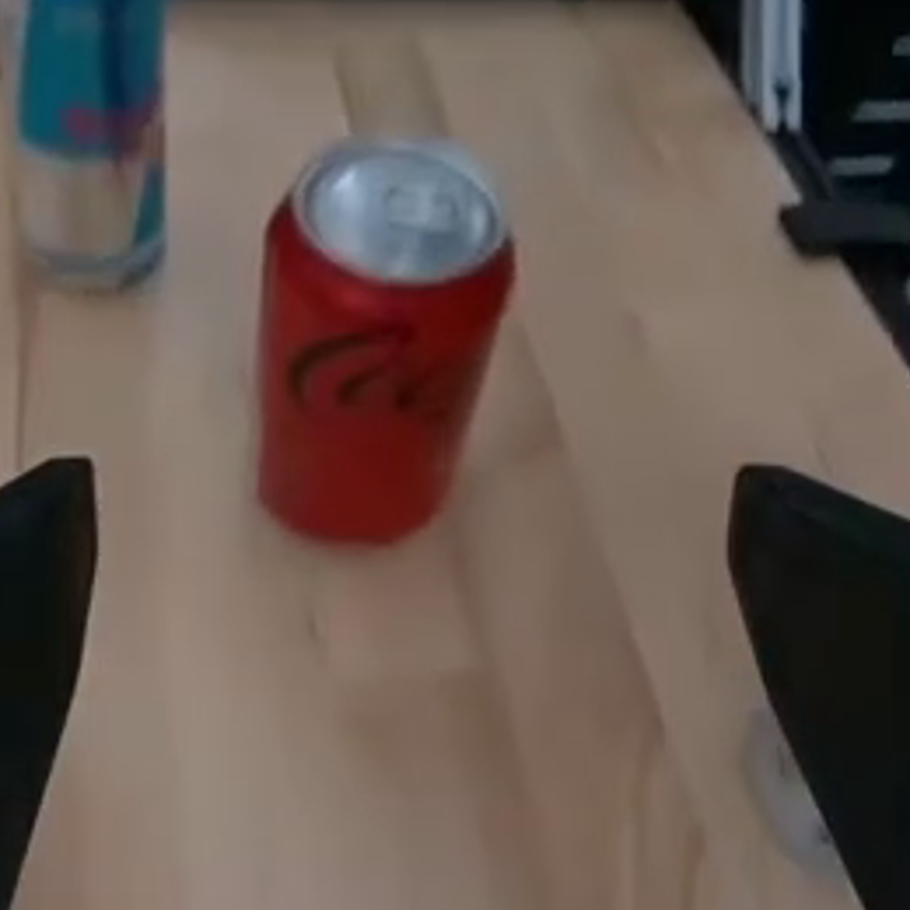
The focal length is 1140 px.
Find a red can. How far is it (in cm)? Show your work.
Pixel: (386, 337)
Opposite edges: (260, 331), (487, 350)
Span in pixels = sqrt((487 - 260)^2 + (350 - 331)^2) = 228 px
Physical span ≈ 5.9 cm
Distance = focal length * physical span / span in pixels = 1140 * 5.9 / 228 = 29.5 cm
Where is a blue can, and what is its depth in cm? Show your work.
Pixel: (75, 75)
Opposite edges: (5, 80), (162, 80)
Span in pixels = 162 - 5 = 157 px
Physical span ≈ 4.9 cm
Distance = focal length * physical span / span in pixels = 1140 * 4.9 / 157 = 35.6 cm
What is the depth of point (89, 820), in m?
0.30
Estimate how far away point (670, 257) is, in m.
0.47
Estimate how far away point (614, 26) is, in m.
0.58
